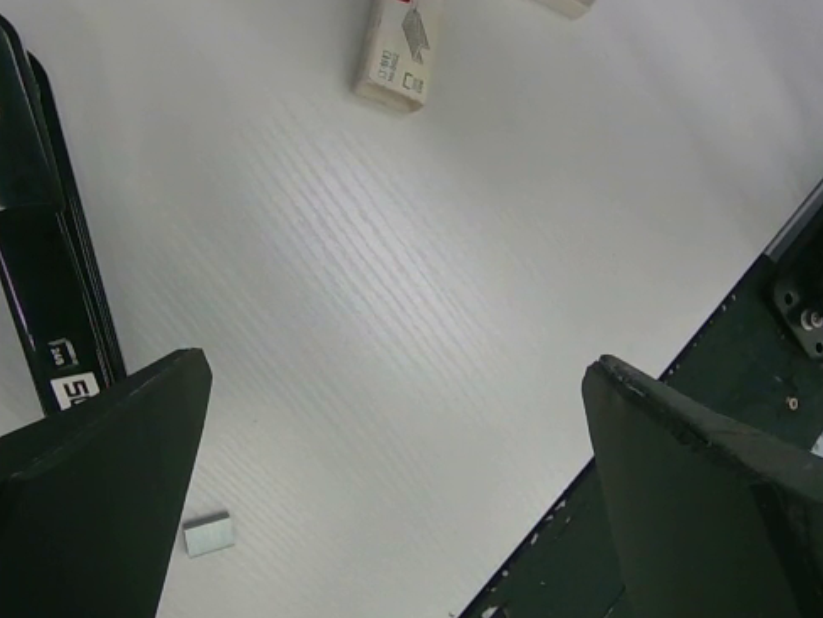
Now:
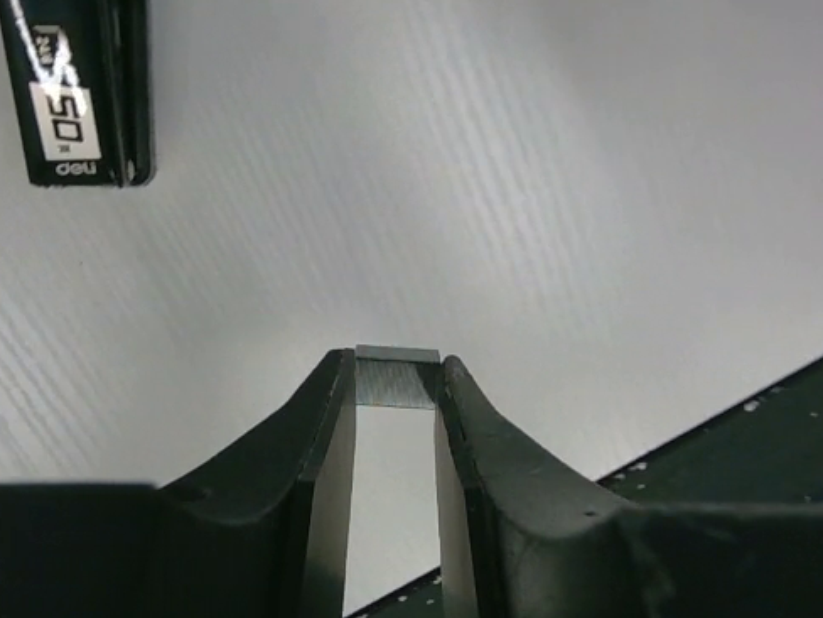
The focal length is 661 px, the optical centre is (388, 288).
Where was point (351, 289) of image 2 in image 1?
[306, 443]
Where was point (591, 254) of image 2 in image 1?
[470, 358]
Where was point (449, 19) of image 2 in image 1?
[318, 231]
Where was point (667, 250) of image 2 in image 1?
[522, 337]
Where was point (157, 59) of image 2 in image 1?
[118, 325]
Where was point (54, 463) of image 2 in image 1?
out of view
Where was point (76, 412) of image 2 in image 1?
hidden
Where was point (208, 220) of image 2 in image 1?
hidden
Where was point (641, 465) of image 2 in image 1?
[562, 500]
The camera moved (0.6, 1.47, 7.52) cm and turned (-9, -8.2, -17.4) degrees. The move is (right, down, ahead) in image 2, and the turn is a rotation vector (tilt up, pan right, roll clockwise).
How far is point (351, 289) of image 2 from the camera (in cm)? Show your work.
Same point in image 1: (306, 443)
Lens distortion: small
Without the rotation = (306, 443) rotated by (9, 8.2, 17.4) degrees = (375, 320)
Disparity in y = 320 - 289 = 31 px
Pixels from centre = 320 - 288 = 32 px
Depth = (focal length · move down - pixels from centre · move ahead) / disparity = (661 · 1.47 - 32 · 7.52) / 31 = (971.67 - 240.64) / 31 = 731.03 / 31 = 23.6 cm
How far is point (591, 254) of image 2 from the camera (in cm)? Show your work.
Same point in image 1: (470, 358)
Lens distortion: small
Without the rotation = (470, 358) rotated by (9, 8.2, 17.4) degrees = (557, 292)
Disparity in y = 292 - 254 = 38 px
Pixels from centre = 292 - 288 = 4 px
Depth = (focal length · move down - pixels from centre · move ahead) / disparity = (661 · 1.47 - 4 · 7.52) / 38 = (971.67 - 30.08) / 38 = 941.59 / 38 = 24.8 cm
